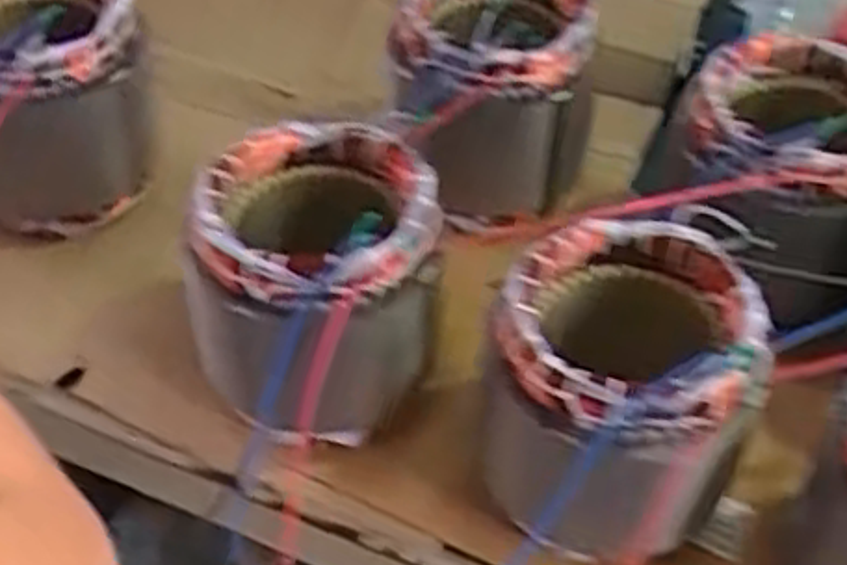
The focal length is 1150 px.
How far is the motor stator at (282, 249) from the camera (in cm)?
71.4
